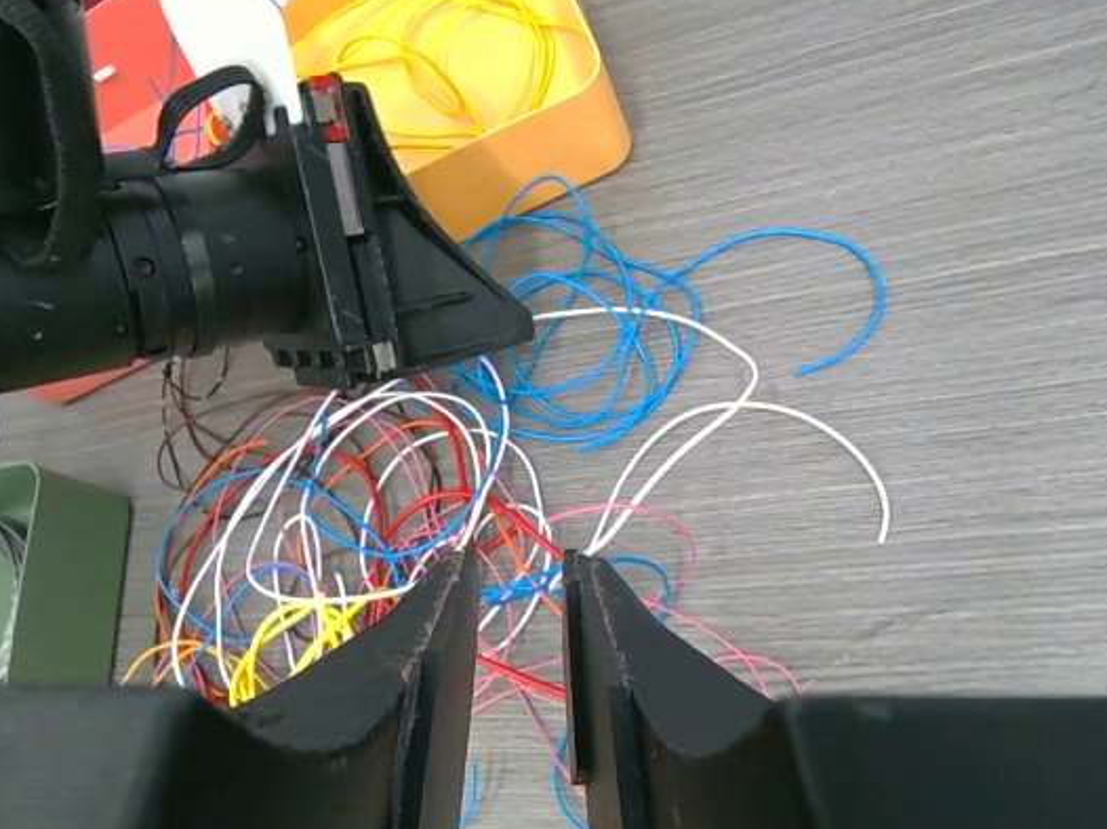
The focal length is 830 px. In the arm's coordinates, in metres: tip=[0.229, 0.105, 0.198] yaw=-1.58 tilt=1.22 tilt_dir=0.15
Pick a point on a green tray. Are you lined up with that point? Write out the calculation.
Green tray: at (76, 522)
Going straight down, the gripper lands at: (715, 665)
Gap right in the image ≈ -0.303 m
Gap up in the image ≈ 0.074 m
Image right, in the arm's axes = (cos(yaw), sin(yaw)) = (cos(-1.58), sin(-1.58)) = (-0.009, -1.000)
Image up, in the arm's axes = (-sin(yaw), cos(yaw)) = (1.000, -0.009)
Move = gap right × image right + gap up × image up = -0.303 × (-0.009, -1.000) + 0.074 × (1.000, -0.009) = (0.077, 0.302) m
New position = tip + move = (0.229, 0.105) + (0.077, 0.302) = (0.306, 0.407) m
Length of the move = √(0.077² + 0.302²) = 0.312 m
Lined up (within 0.02 m)? 0.312 ≥ 0.02, so no
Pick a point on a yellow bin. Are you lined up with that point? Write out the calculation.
Yellow bin: at (577, 137)
Going straight down, the gripper lands at: (715, 665)
Gap right in the image ≈ -0.038 m
Gap up in the image ≈ 0.223 m
Image right, in the arm's axes = (cos(yaw), sin(yaw)) = (cos(-1.58), sin(-1.58)) = (-0.009, -1.000)
Image up, in the arm's axes = (-sin(yaw), cos(yaw)) = (1.000, -0.009)
Move = gap right × image right + gap up × image up = -0.038 × (-0.009, -1.000) + 0.223 × (1.000, -0.009) = (0.223, 0.036) m
New position = tip + move = (0.229, 0.105) + (0.223, 0.036) = (0.452, 0.141) m
Length of the move = √(0.223² + 0.036²) = 0.226 m
Lined up (within 0.02 m)? 0.226 ≥ 0.02, so no
